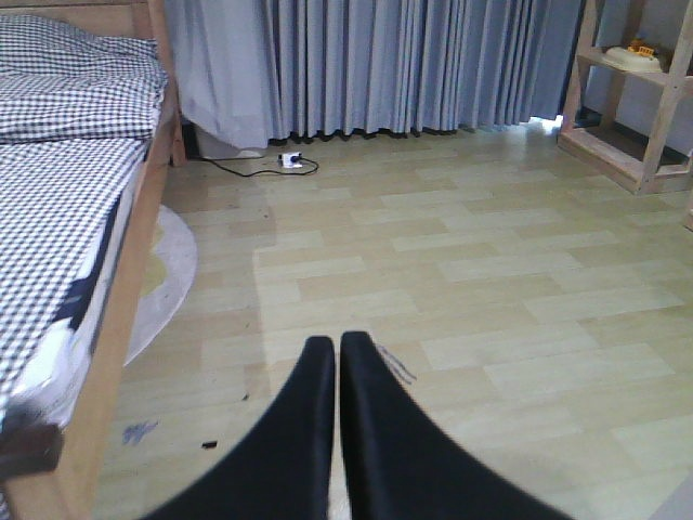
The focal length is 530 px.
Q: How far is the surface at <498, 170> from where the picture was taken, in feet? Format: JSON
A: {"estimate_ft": 8.5}
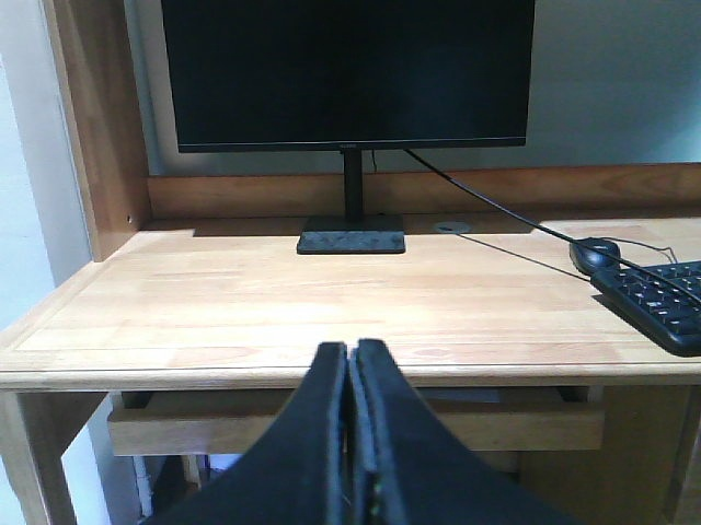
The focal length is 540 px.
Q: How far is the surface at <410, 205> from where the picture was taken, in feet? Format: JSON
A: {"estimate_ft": 3.4}
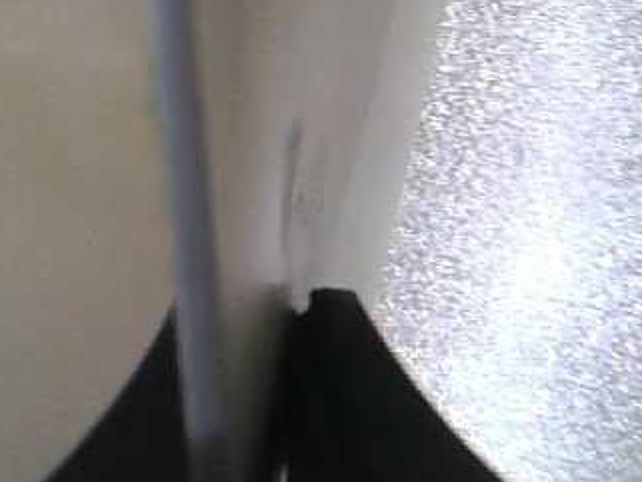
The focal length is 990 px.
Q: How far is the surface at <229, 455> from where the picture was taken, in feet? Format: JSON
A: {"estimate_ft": 0.2}
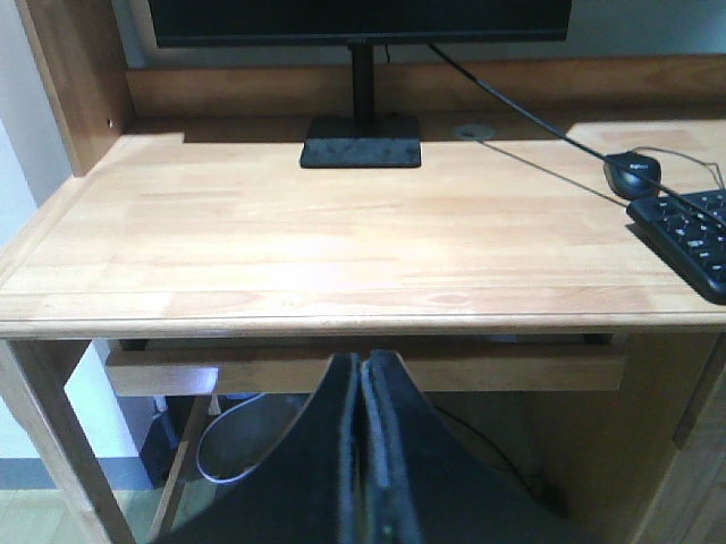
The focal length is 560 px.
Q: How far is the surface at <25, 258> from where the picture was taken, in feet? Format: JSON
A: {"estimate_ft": 2.0}
